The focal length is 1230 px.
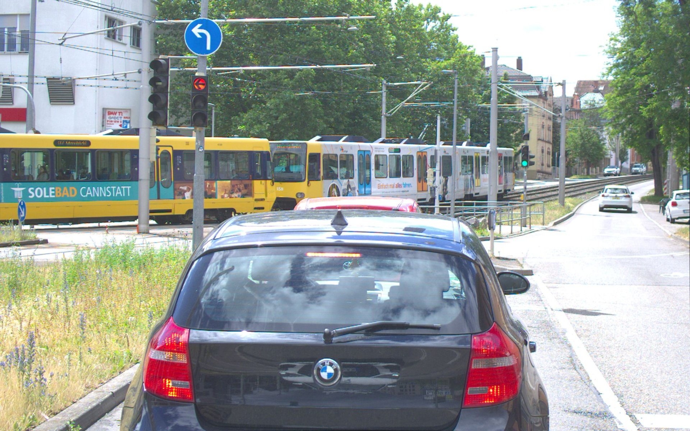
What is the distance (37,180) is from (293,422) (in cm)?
4027

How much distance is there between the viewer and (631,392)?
967 centimetres

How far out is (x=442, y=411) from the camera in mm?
4320

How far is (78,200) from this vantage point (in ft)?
145

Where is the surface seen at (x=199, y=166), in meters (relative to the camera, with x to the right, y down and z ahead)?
(-5.53, -1.73, 47.79)

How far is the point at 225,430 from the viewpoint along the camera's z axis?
177 inches

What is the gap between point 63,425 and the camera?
7.47 metres

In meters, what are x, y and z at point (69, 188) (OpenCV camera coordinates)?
(-9.76, -0.82, 44.06)

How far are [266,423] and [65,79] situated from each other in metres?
66.6

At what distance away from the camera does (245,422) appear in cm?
439

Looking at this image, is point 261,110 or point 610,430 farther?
point 261,110

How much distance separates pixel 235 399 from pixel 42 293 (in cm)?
1006

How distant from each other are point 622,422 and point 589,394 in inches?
41.1

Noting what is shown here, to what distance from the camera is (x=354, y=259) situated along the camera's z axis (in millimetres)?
4687

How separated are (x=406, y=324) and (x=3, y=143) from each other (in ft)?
129

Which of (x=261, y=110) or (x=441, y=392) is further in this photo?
(x=261, y=110)

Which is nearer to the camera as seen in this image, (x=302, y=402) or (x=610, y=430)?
(x=302, y=402)

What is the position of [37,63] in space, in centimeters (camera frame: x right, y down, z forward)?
(-1728, -830, 6964)

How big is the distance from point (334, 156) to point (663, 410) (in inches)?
1774

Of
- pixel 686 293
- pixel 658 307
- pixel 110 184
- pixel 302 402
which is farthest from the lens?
pixel 110 184

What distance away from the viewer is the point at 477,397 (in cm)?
454

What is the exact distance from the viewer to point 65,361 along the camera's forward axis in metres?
9.73

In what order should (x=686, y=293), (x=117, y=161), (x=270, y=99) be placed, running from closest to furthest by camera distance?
(x=686, y=293), (x=117, y=161), (x=270, y=99)
